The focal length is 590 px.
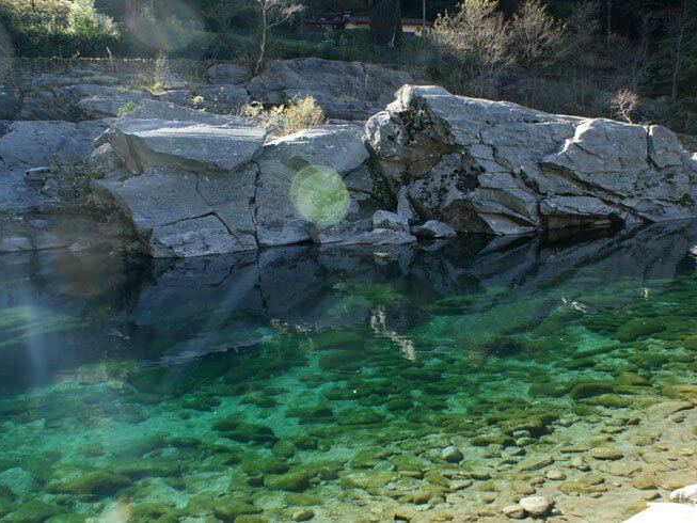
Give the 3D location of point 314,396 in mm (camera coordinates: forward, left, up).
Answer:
(5758, 333, -1319)

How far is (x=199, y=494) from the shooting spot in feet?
13.5

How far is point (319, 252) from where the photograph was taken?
45.5ft

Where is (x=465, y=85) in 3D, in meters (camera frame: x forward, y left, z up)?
(27.94, -5.59, 8.35)

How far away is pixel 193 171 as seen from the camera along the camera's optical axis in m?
14.2

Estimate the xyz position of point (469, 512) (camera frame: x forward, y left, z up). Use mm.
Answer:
(3691, -758, -1579)

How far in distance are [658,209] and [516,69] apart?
16343 millimetres

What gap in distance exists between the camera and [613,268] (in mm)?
10670

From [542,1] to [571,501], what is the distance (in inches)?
1354

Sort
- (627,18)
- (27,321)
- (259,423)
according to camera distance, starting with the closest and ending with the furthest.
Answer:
1. (259,423)
2. (27,321)
3. (627,18)

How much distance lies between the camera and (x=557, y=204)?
15.2 metres

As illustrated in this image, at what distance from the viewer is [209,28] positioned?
1258 inches

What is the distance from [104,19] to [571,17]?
21.8 meters

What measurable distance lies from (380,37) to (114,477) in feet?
106

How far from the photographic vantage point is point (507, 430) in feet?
15.5

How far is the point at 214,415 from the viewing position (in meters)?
5.45

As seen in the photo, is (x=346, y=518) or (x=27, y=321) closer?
(x=346, y=518)

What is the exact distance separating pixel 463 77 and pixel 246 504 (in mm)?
27377

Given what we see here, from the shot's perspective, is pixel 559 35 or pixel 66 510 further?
pixel 559 35

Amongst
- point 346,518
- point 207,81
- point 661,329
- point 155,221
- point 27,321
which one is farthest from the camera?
point 207,81

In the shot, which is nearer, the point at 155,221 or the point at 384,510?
the point at 384,510

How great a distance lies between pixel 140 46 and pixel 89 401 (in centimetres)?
2384

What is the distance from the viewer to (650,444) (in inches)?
169
